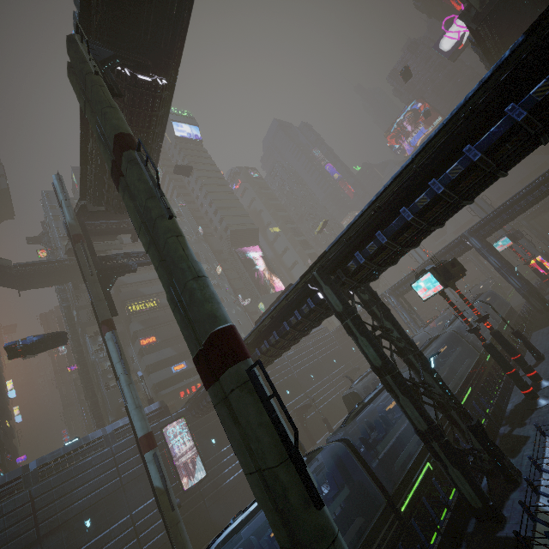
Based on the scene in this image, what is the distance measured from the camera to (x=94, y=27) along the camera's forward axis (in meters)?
15.5

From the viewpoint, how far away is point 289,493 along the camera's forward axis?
20.6ft

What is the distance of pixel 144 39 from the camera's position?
55.2 ft

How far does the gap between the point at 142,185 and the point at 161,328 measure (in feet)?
135

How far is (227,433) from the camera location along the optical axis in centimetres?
805

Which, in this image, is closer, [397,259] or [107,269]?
[397,259]

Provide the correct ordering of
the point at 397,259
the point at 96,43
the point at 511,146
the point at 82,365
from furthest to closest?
the point at 82,365 > the point at 96,43 > the point at 397,259 > the point at 511,146

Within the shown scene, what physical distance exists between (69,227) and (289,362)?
3272cm

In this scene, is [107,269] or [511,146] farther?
[107,269]

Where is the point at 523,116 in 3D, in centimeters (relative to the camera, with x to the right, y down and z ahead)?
(707, -449, 779)

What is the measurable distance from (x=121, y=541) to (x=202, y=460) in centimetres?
872

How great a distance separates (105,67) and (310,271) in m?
15.6

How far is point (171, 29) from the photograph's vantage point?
672 inches

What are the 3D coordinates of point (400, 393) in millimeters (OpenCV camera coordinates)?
(5530, 5228, 12078)

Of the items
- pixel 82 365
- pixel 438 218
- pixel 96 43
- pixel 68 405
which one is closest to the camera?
pixel 438 218

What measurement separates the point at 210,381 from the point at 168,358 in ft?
132

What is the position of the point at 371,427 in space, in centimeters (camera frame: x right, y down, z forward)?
(552, 868, 1555)

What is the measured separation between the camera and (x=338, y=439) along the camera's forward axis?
13227 mm

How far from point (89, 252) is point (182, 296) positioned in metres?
22.0

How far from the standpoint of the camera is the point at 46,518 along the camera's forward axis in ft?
73.2

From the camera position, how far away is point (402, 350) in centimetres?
1437

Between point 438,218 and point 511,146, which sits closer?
point 511,146

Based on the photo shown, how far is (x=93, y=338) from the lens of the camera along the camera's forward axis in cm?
4169
